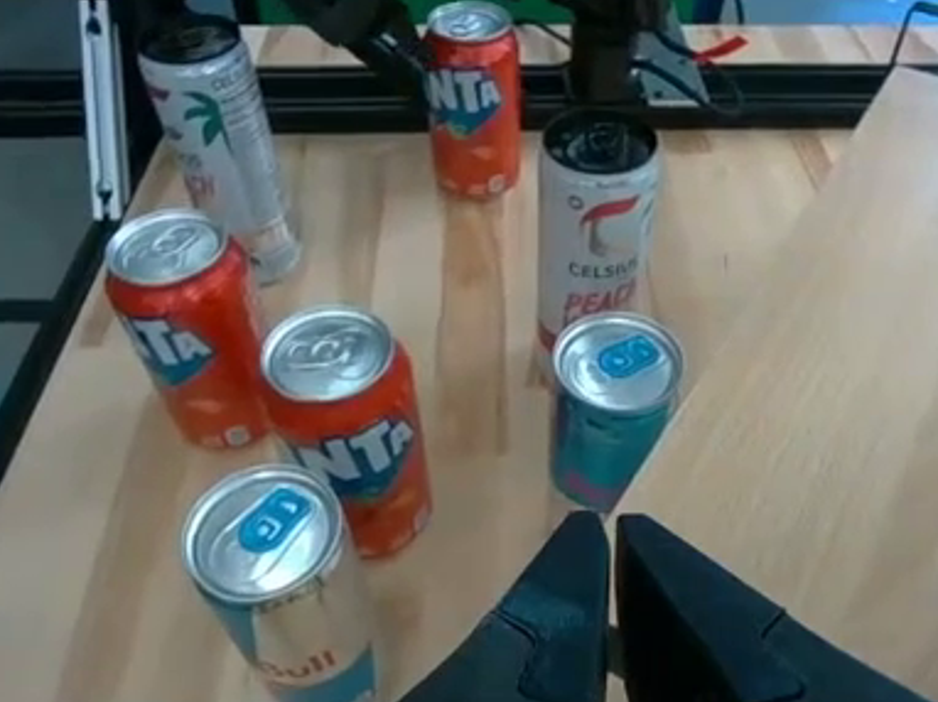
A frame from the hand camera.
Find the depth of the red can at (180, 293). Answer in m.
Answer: 0.357 meters.
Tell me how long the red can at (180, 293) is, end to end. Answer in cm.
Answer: 12.5 centimeters.
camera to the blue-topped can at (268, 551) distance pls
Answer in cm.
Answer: 25.6 centimeters.
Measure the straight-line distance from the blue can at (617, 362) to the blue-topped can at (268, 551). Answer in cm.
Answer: 14.5 centimeters.
